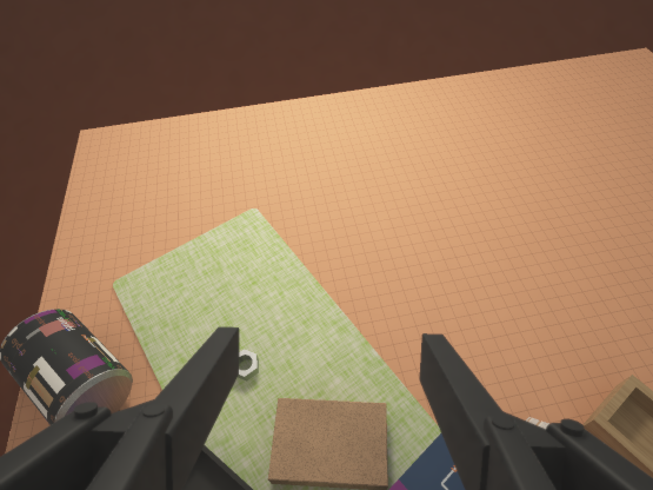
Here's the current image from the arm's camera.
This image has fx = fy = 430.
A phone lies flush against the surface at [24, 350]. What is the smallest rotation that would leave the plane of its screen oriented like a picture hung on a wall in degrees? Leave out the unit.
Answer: 72
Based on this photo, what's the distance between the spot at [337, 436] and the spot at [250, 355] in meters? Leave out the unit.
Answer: 0.12
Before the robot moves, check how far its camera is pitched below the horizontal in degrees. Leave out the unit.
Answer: 54
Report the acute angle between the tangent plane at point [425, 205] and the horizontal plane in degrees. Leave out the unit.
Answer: 0
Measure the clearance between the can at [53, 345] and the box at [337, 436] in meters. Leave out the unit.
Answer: 0.15
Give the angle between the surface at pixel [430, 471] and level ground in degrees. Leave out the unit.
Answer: 0
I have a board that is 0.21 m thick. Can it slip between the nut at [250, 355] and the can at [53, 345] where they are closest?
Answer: Nope
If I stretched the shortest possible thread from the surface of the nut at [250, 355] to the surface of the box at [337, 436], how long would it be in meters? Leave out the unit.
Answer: 0.04
